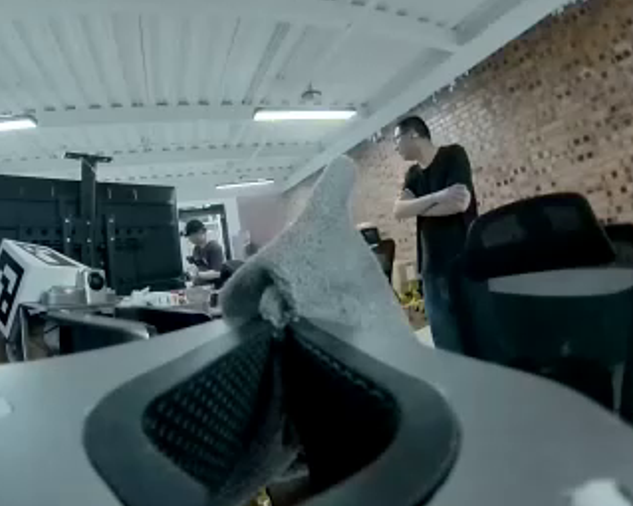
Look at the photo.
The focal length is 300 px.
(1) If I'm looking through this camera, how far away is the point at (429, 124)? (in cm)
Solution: 306.5 centimetres.
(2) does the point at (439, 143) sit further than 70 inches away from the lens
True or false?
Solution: True.
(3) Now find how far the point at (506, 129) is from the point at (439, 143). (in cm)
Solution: 81.2 centimetres.
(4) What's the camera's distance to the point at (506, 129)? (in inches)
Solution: 91.2 inches.
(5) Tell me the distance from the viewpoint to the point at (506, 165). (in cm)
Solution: 242.4 centimetres.
